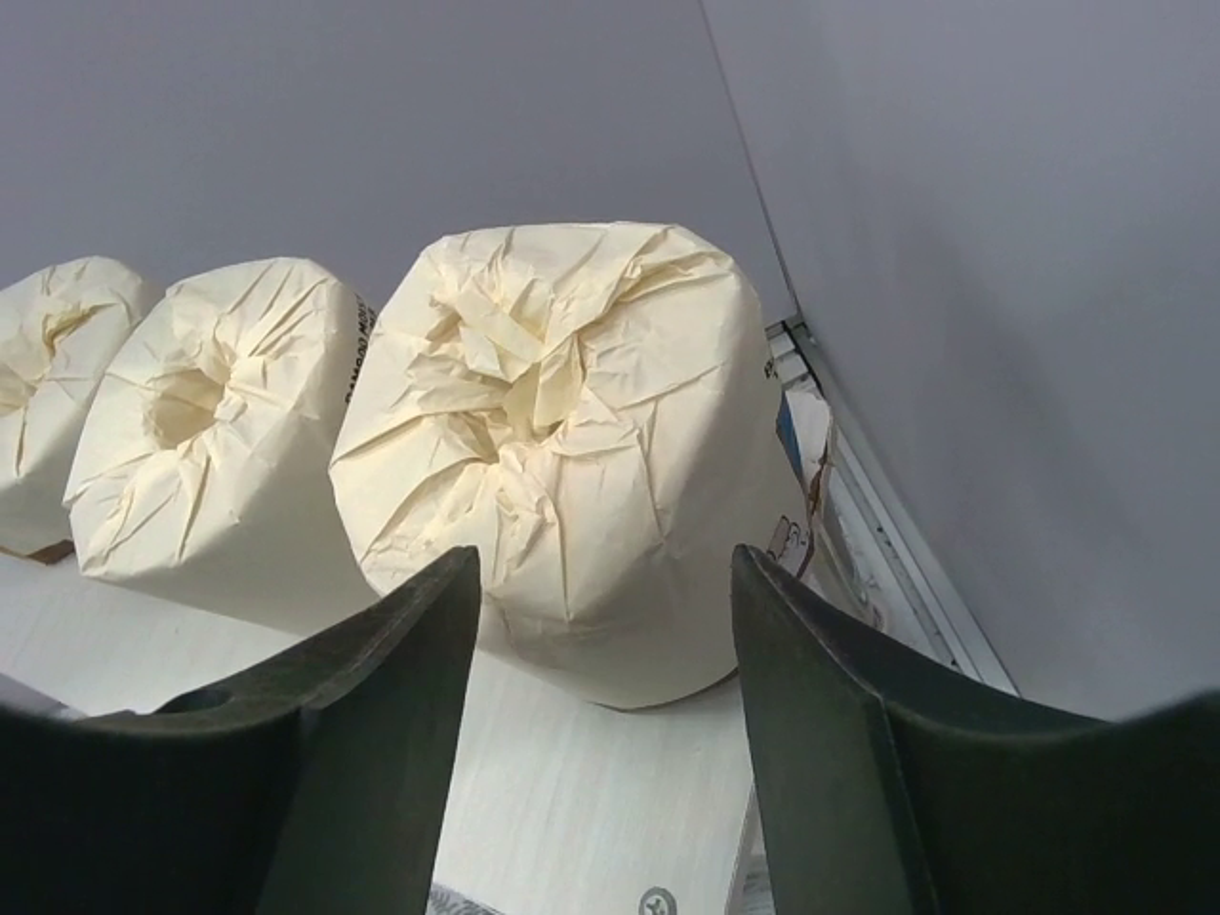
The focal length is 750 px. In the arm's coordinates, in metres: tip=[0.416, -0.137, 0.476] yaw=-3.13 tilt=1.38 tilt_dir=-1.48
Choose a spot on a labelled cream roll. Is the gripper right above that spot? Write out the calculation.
Labelled cream roll: pixel (565, 405)
Where the gripper would land: (649, 601)
Offset right in the picture ≈ -0.011 m
Offset up in the picture ≈ 0.040 m
Picture right, in the arm's axes = (cos(yaw), sin(yaw)) = (cos(-3.13), sin(-3.13)) = (-1.000, -0.012)
Picture up, in the arm's axes = (-sin(yaw), cos(yaw)) = (0.012, -1.000)
Move = offset right * picture right + offset up * picture up = -0.011 * (-1.000, -0.012) + 0.040 * (0.012, -1.000) = (0.011, -0.040) m
Goal = tip + move = (0.416, -0.137) + (0.011, -0.040) = (0.427, -0.177) m
Length of the move = sqrt(0.011^2 + (-0.040)^2) = 0.041 m
Lined up (within 0.02 m)? 0.041 >= 0.02, so no
